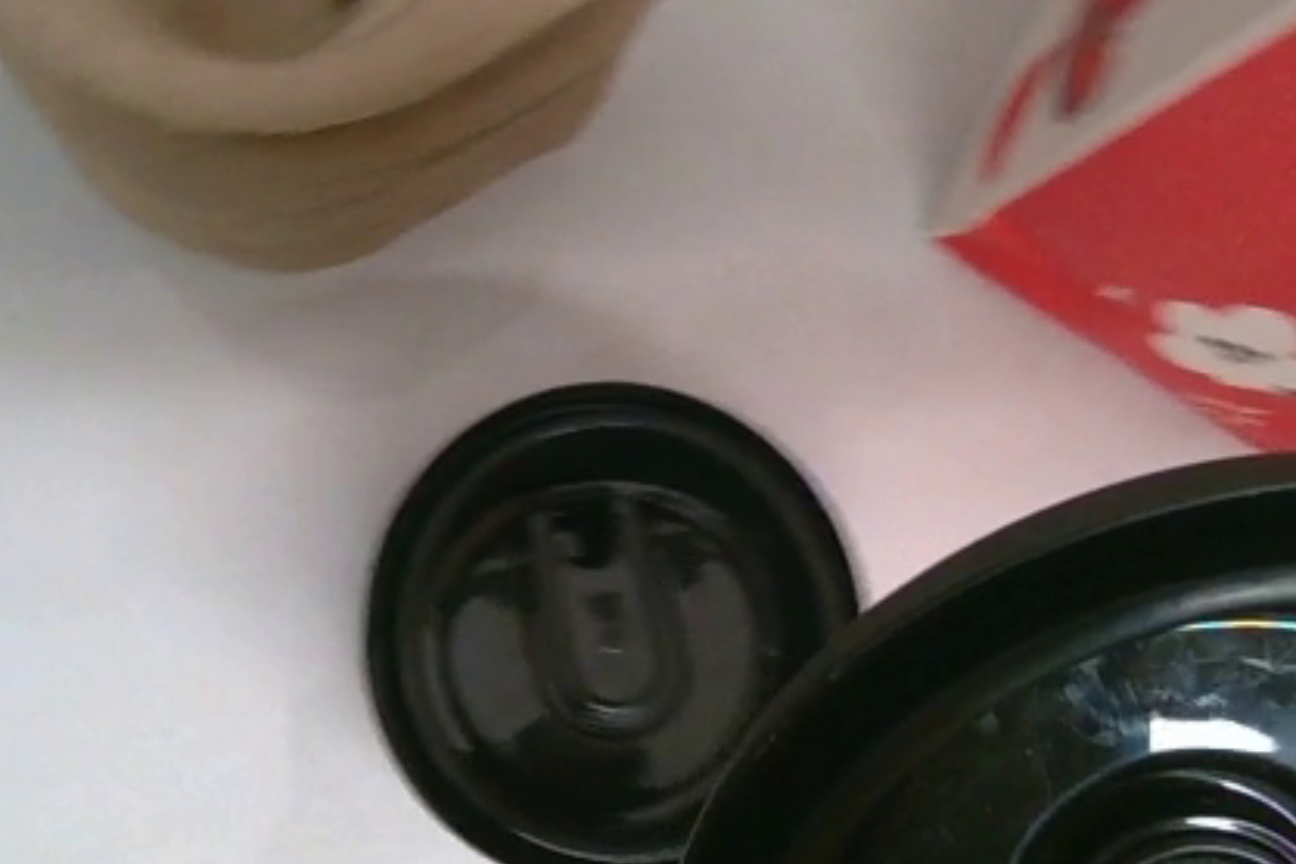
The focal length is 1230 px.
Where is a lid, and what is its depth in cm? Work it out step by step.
Pixel: (607, 576)
Endpoints: (448, 822), (726, 413)
Apparent size = √((726 − 448)² + (822 − 413)²) = 495 px
Actual size ≈ 8.7 cm
Depth = focal length × actual size ÷ apparent size = 1230 × 8.7 ÷ 495 = 21.6 cm
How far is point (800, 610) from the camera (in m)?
0.230
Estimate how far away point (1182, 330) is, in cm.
25.4
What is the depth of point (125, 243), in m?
0.248
